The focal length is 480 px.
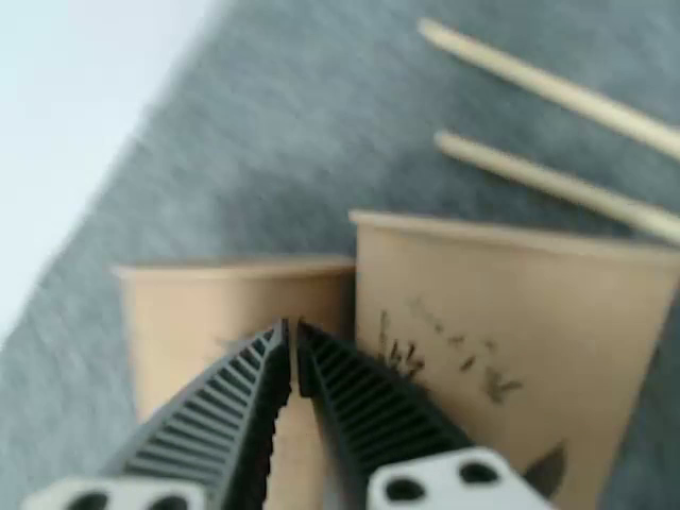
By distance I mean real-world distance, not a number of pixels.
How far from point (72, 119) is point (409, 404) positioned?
18.9 cm

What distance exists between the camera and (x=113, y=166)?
20.0cm

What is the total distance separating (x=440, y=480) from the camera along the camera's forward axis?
0.072m

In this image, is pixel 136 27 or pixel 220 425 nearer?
pixel 220 425

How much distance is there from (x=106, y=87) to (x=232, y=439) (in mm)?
170

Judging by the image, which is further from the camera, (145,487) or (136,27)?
(136,27)

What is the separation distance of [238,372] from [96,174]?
5.44 inches

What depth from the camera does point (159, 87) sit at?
19.0cm

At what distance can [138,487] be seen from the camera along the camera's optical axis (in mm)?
72

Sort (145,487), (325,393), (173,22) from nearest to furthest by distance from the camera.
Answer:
(145,487), (325,393), (173,22)

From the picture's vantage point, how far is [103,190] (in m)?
0.201

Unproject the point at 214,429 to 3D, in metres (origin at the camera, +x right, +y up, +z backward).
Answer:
(-0.021, -0.033, -0.088)

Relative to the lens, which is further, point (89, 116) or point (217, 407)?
point (89, 116)

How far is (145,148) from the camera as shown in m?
0.194

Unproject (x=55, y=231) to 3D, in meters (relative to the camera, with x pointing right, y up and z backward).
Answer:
(-0.118, 0.008, -0.210)

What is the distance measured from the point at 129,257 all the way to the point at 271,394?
0.393ft

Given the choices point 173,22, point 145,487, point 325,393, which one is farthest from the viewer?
point 173,22

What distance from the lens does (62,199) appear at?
0.209 m

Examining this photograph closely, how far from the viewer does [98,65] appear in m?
0.203

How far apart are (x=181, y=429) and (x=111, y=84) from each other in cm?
16.4

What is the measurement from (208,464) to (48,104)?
0.193 meters

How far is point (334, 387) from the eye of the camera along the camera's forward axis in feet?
0.329

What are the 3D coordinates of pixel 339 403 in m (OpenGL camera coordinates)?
(0.002, -0.031, -0.096)
